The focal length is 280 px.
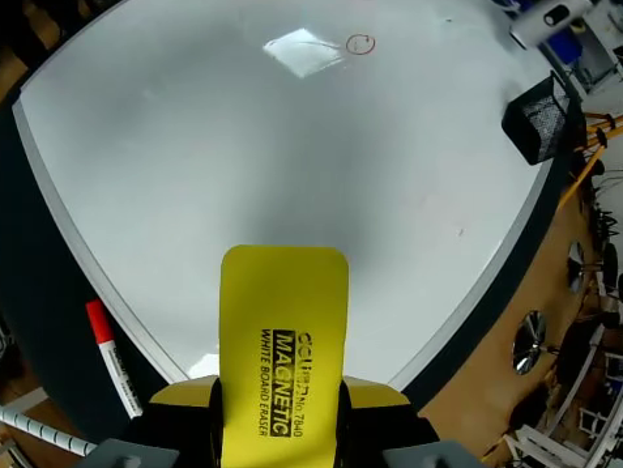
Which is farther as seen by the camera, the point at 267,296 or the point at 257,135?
the point at 257,135

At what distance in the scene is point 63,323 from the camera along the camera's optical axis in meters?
0.17

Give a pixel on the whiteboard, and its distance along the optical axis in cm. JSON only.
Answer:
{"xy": [247, 126], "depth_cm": 21.6}

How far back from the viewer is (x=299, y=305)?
0.303ft

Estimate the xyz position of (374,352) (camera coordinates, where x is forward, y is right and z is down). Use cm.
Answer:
(21.0, 5.4, 9.6)

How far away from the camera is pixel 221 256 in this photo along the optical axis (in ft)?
0.65

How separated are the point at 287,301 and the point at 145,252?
157mm

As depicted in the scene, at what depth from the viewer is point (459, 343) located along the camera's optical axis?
229 millimetres

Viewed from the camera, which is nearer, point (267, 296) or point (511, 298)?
point (267, 296)

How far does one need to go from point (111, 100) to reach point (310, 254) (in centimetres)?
26.6

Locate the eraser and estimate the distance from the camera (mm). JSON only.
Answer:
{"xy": [281, 367], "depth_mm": 86}

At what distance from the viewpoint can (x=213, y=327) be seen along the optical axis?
0.627 feet

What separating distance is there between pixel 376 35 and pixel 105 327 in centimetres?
40.9

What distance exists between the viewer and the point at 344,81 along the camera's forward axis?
0.24 metres

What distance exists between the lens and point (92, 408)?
16.2 cm

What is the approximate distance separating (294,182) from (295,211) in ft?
0.08

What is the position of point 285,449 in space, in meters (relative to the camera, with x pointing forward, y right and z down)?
(0.077, -0.007, 0.077)

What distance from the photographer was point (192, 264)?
195mm

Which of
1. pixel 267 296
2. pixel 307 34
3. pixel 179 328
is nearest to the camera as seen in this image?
pixel 267 296
